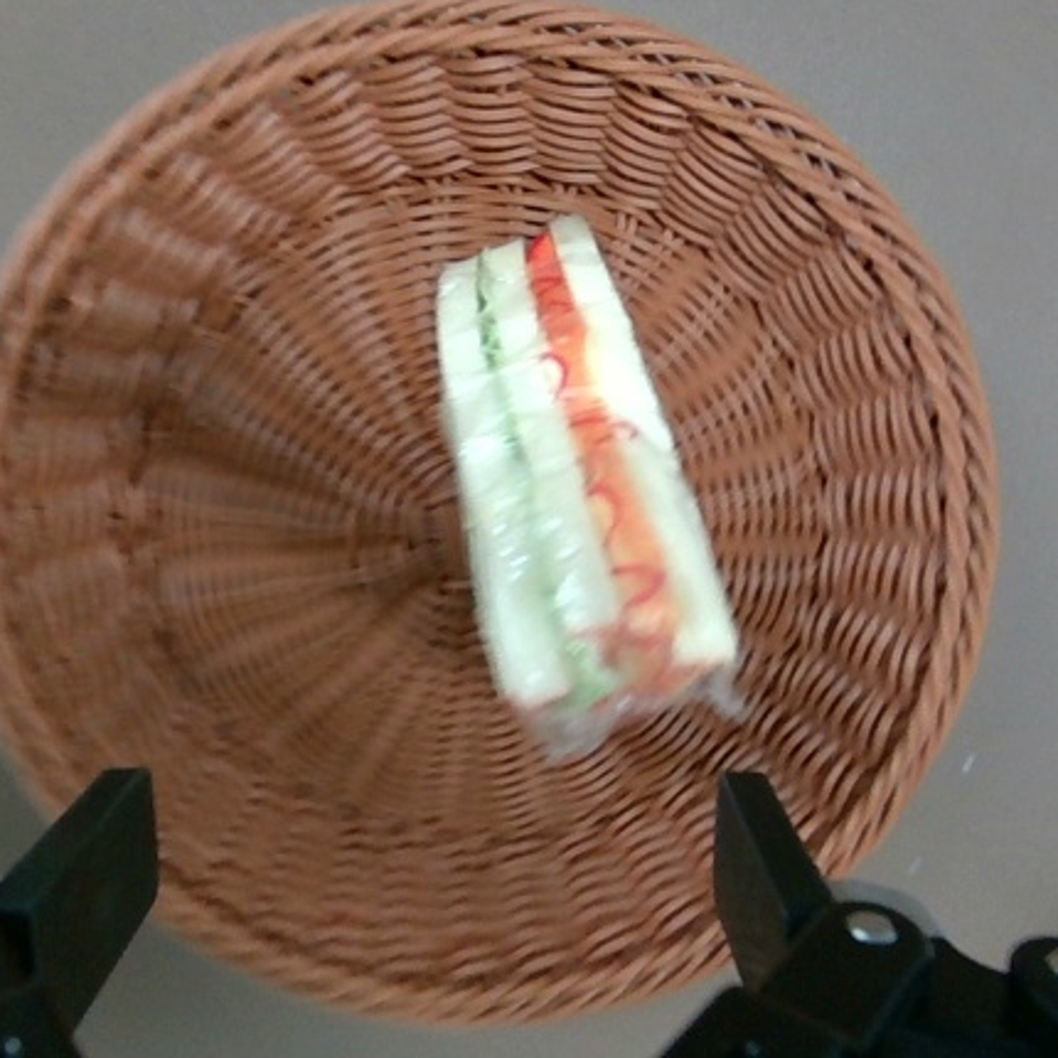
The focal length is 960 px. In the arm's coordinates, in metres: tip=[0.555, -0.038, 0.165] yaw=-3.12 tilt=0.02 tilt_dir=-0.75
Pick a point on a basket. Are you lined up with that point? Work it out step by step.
Basket: pixel (207, 564)
Going straight down, the gripper lands at: (479, 573)
Gap right in the picture ≈ -0.088 m
Gap up in the picture ≈ 0.004 m
Picture right, in the arm's axes = (cos(yaw), sin(yaw)) = (cos(-3.12), sin(-3.12)) = (-1.000, -0.022)
Picture up, in the arm's axes = (-sin(yaw), cos(yaw)) = (0.022, -1.000)
Move = gap right * picture right + gap up * picture up = -0.088 * (-1.000, -0.022) + 0.004 * (0.022, -1.000) = (0.088, -0.002) m
New position = tip + move = (0.555, -0.038) + (0.088, -0.002) = (0.643, -0.040) m
Distance to move = sqrt(0.088^2 + (-0.002)^2) = 0.088 m
Lined up (within 0.02 m)? 0.088 >= 0.02, so no
